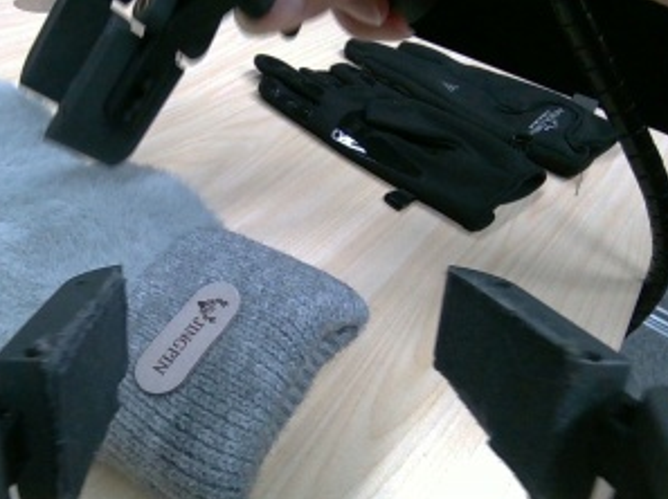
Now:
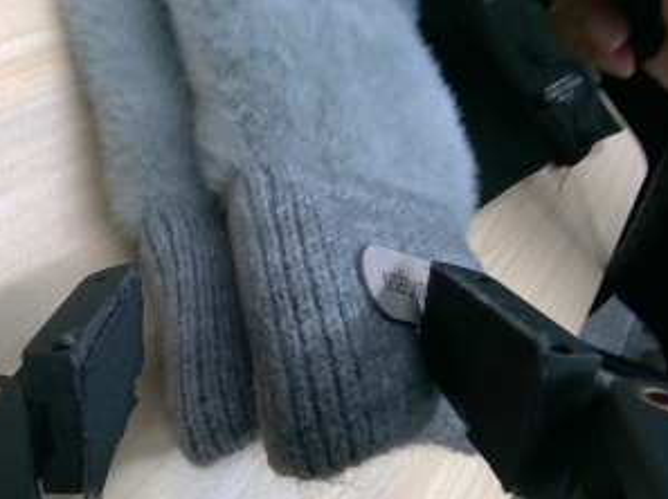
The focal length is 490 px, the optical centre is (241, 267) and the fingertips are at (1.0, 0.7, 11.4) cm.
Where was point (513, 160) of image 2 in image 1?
[504, 182]
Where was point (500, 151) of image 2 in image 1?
[489, 179]
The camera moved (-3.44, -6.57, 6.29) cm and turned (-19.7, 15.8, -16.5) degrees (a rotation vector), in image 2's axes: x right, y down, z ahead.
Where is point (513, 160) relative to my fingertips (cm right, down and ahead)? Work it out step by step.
In image 1: (504, 182)
Lens distortion: small
With the camera's turn undone = (504, 182) rotated by (19.7, -15.8, 16.5) degrees = (402, 75)
Disparity in x = 402 - 513 = -111 px
Pixels from centre = 402 - 241 = 161 px
Depth = (focal length × move right - pixels from centre × move ahead) / disparity = (490 × (-3.44) - 161 × 6.29) / (-111) = (-1685.6 - 1012.69) / (-111) = -2698.29 / (-111) = 24.3 cm
Right of the camera = (x - centre x) × depth / focal length = (513 - 241) × 24.3 / 490 = 13.5 cm
Down from the camera = (y - centre y) × depth / focal length = (160 - 267) × 24.3 / 490 = -5.3 cm
Offset = (right, down, depth) - fingertips = (13.5, -5.3, 24.3) - (1.0, 0.7, 11.4) = (12.5, -6.0, 12.9) cm
Between the fingers? no
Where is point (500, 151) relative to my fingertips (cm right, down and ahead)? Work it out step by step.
In image 1: (489, 179)
Lens distortion: small
With the camera's turn undone = (489, 179) rotated by (19.7, -15.8, 16.5) degrees = (391, 67)
Disparity in x = 391 - 500 = -109 px
Pixels from centre = 391 - 241 = 150 px
Depth = (focal length × move right - pixels from centre × move ahead) / disparity = (490 × (-3.44) - 150 × 6.29) / (-109) = (-1685.6 - 943.5) / (-109) = -2629.1 / (-109) = 24.1 cm
Right of the camera ≈ 12.9 cm
Down from the camera ≈ -5.7 cm
Offset = (right, down, depth) - fingertips = (12.9, -5.7, 24.1) - (1.0, 0.7, 11.4) = (11.9, -6.4, 12.7) cm
Between the fingers? no
